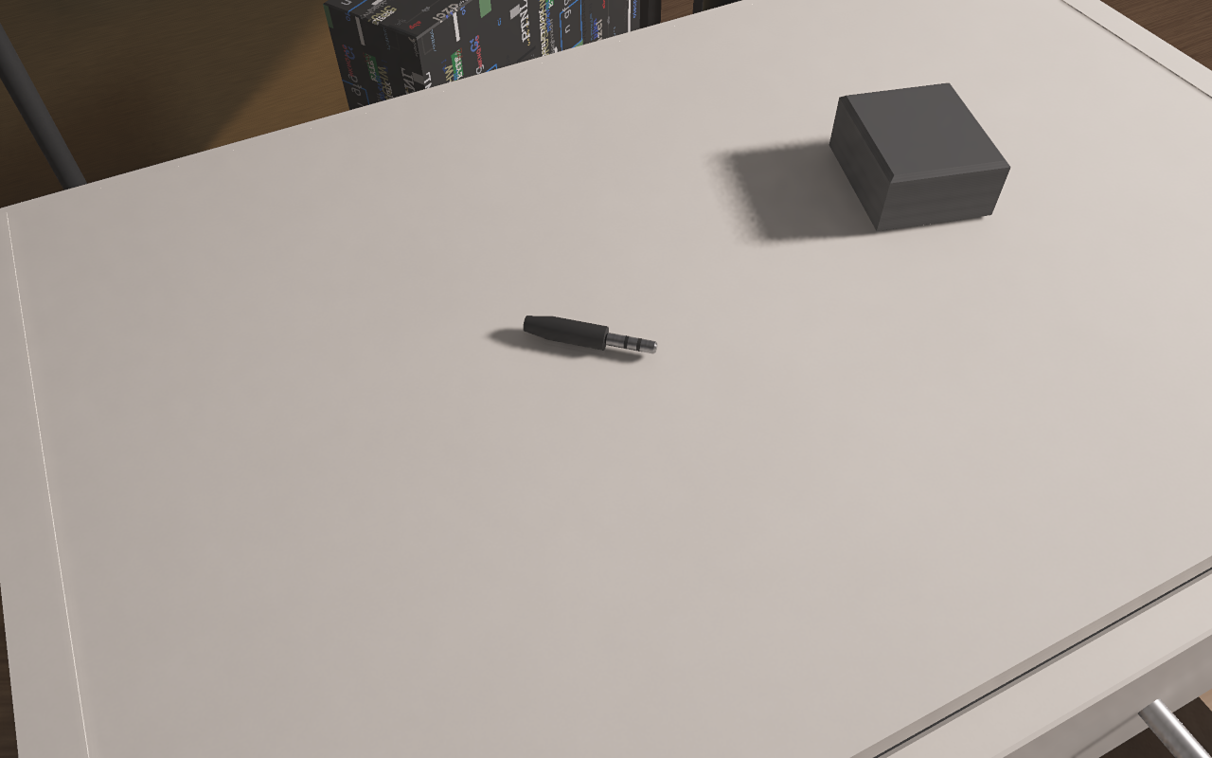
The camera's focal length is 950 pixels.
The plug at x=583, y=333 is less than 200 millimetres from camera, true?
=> No.
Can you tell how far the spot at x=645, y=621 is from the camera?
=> 208 millimetres.
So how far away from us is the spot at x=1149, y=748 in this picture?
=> 454 millimetres.
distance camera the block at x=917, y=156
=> 276 millimetres.
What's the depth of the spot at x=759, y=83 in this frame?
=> 336 millimetres.
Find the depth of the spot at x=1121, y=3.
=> 2590 millimetres.
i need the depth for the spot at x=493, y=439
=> 240 millimetres.
